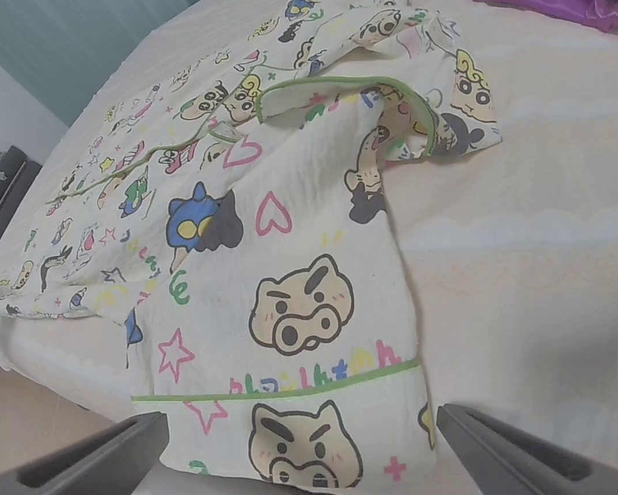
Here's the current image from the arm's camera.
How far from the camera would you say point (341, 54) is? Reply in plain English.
The camera is separated from point (341, 54) by 22.0 centimetres.
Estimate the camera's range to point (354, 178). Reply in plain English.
From the lens, point (354, 178) is about 14.3 centimetres away.
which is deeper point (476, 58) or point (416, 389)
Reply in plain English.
Out of point (476, 58) and point (416, 389), the one further from the camera is point (476, 58).
